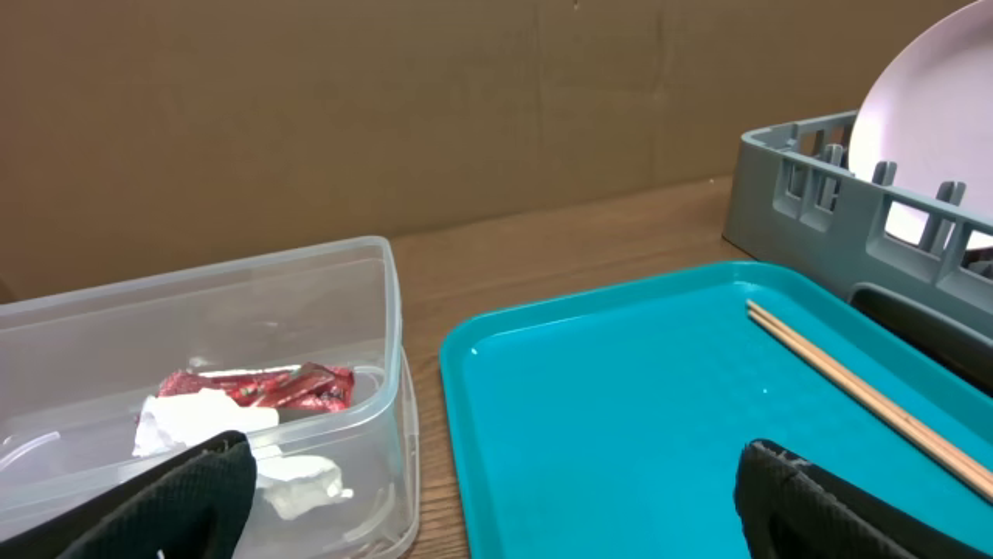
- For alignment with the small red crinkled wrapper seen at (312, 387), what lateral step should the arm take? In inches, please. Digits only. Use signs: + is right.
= -4.8
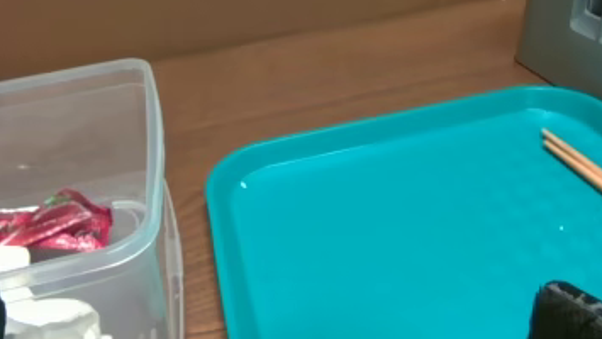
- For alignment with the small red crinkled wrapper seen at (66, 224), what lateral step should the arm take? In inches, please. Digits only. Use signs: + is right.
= -4.8
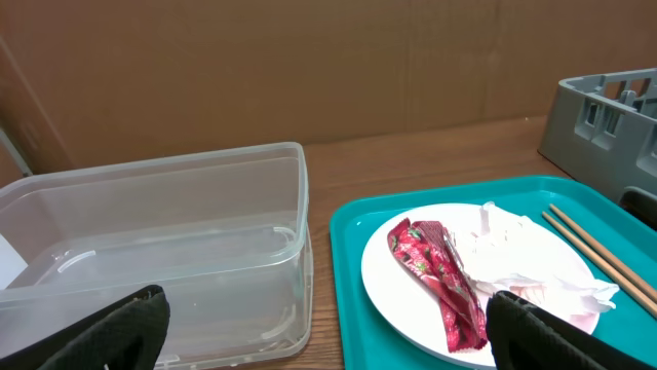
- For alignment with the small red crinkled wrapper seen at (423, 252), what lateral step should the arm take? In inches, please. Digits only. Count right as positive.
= 3.4
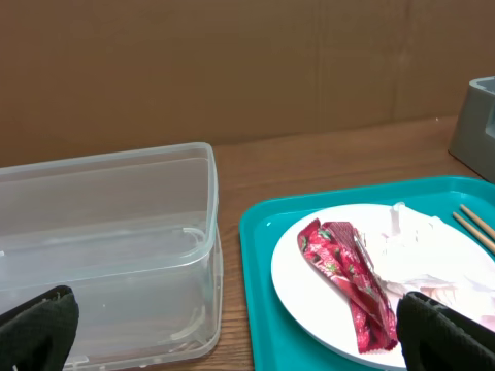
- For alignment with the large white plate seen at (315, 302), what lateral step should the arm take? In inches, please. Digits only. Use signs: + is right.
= 2.5
